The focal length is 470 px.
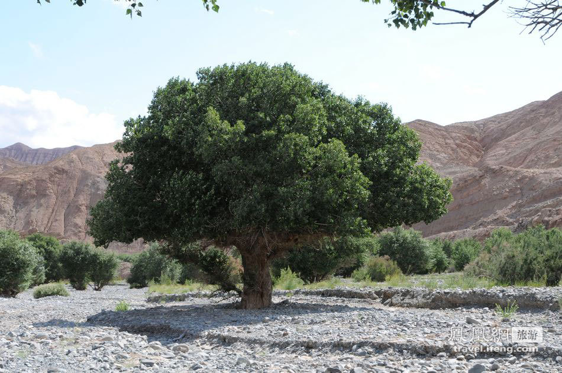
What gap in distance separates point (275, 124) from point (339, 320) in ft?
18.3

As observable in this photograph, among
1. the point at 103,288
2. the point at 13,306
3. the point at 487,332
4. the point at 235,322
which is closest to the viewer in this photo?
the point at 487,332

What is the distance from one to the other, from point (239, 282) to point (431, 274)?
2447 centimetres

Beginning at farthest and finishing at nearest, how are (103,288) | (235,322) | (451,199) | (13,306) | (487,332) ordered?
(103,288)
(13,306)
(451,199)
(235,322)
(487,332)

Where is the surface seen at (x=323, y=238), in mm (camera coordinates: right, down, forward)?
(1356, 1660, 14938)

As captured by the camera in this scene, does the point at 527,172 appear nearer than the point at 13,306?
No

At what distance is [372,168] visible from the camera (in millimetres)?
13961

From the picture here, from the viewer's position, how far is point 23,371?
670 centimetres

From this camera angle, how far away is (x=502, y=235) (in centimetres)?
4228

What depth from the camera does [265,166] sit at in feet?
40.5

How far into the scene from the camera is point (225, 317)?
13.1 meters

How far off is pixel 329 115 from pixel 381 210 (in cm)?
338

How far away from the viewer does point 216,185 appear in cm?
1322

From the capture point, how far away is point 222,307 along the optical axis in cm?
1648

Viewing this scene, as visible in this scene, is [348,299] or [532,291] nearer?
[532,291]

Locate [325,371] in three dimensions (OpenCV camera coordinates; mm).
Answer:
(643, 2698, 6797)

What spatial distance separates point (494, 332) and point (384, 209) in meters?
5.83

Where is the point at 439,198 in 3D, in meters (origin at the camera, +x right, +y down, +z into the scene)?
(5.08, 0.37, 14.91)

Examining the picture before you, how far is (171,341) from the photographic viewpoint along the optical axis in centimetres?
1061

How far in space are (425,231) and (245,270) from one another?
62.5m

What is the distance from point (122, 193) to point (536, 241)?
54.3 feet

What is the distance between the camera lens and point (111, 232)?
13500 mm

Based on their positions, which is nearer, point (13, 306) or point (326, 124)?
point (326, 124)
